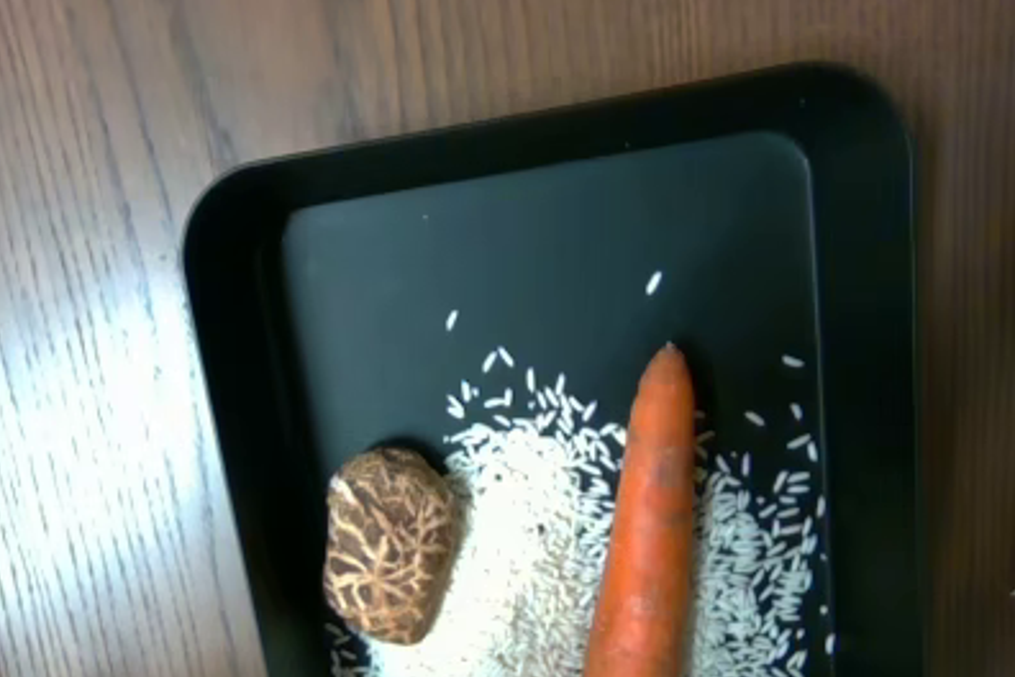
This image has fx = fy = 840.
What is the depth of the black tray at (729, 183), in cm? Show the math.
Actual span ≈ 18.8 cm
Opposite edges: (249, 584), (912, 464)
Span in pixels = sqrt((912 - 249)^2 + (584 - 464)^2) = 674 px
Depth = focal length * actual span / span in pixels = 840 * 18.8 / 674 = 23.4 cm
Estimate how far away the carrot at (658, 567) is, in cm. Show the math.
Actual span ≈ 2.5 cm
Opposite edges: (608, 560), (691, 573)
Span in pixels = sqrt((691 - 608)^2 + (573 - 560)^2) = 84 px
Depth = focal length * actual span / span in pixels = 840 * 2.5 / 84 = 25.0 cm
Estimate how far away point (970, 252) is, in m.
0.234
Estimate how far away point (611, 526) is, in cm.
25.2
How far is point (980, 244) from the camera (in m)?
0.234
